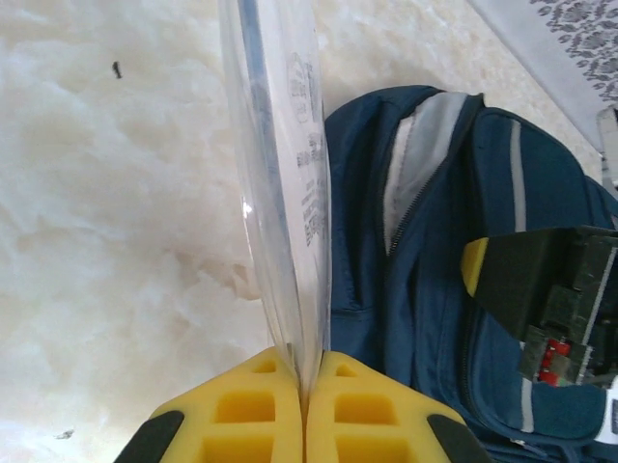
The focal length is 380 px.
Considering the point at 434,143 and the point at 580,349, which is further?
the point at 434,143

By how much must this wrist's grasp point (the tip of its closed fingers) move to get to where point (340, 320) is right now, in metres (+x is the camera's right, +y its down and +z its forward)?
(0.022, 0.017, 0.134)

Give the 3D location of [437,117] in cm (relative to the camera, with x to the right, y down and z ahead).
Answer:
(8.9, -7.8, 25.0)

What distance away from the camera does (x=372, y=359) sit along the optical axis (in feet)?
0.75

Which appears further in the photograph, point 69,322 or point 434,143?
point 434,143

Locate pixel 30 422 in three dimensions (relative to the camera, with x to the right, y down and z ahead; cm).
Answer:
(-12.4, 8.6, 17.2)

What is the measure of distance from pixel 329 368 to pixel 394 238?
14.7cm

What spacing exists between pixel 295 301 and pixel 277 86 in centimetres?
4.7

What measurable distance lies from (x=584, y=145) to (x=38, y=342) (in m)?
0.78

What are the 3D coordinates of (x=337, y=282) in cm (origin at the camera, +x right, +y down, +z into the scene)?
(2.0, 2.8, 22.3)

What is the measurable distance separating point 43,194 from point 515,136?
11.57 inches

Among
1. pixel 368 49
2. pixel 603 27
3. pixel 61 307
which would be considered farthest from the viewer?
pixel 603 27

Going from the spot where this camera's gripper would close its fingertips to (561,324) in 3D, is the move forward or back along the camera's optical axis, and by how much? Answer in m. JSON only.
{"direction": "forward", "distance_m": 0.058}

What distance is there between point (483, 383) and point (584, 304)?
84 millimetres

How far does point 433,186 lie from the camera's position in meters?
0.21

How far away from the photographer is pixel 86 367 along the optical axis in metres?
0.19

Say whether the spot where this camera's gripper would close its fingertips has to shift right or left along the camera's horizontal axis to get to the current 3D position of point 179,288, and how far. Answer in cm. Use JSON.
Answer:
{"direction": "left", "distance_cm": 7.1}

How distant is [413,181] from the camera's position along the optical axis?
0.23 m

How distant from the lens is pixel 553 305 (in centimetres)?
15.6

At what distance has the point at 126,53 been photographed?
0.726 feet

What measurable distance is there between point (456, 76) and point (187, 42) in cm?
31.6

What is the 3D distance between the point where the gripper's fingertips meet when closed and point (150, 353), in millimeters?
137

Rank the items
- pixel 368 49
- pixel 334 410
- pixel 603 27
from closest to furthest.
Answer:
pixel 334 410, pixel 368 49, pixel 603 27

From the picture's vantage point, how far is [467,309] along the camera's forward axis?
21.7cm

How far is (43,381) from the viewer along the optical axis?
6.94 inches

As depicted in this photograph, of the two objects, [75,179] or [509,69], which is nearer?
[75,179]

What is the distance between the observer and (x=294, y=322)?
8.3 cm
